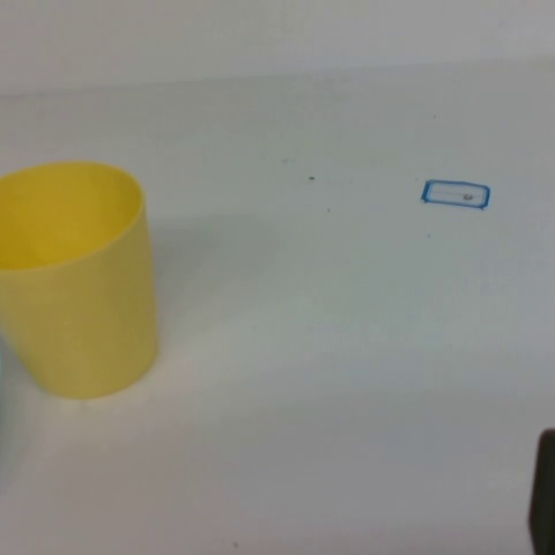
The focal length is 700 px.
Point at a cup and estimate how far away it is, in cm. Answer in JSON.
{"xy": [60, 279], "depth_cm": 26.8}
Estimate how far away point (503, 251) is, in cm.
38.6
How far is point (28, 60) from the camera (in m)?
0.544
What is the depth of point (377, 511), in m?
0.276
